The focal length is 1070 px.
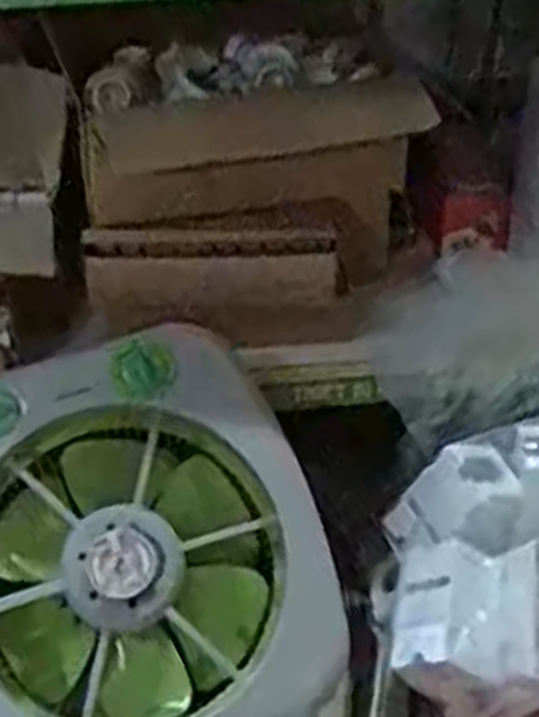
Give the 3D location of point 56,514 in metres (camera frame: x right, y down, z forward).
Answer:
(-0.209, 0.153, 1.038)

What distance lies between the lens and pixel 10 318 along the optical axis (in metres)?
1.066

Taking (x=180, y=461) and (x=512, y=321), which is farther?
(x=512, y=321)

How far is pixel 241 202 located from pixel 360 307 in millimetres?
170

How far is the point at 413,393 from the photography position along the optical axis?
111.2 centimetres

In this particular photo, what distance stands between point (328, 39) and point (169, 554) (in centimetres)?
56.3

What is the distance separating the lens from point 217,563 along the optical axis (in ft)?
3.257

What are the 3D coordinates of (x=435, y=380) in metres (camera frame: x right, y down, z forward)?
(0.170, 0.023, 1.122)

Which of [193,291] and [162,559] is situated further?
[193,291]

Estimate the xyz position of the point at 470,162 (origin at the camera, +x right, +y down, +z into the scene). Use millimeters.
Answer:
(238, -233, 1293)

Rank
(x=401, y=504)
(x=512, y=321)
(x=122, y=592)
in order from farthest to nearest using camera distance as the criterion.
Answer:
(x=512, y=321) > (x=401, y=504) > (x=122, y=592)

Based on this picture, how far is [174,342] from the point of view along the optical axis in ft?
3.270

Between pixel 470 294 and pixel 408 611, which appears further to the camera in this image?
pixel 470 294

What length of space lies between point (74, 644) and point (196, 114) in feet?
1.761

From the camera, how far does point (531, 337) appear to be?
113.7 cm

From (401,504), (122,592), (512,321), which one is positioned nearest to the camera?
(122,592)

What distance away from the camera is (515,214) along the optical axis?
3.973 ft

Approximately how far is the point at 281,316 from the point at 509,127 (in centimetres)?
37.8

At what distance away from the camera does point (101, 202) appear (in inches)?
41.69

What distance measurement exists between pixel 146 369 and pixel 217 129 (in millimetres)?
256

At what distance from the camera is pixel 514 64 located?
1.245m

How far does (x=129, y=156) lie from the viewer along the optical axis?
1043mm

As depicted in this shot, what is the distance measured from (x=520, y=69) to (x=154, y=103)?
0.439m
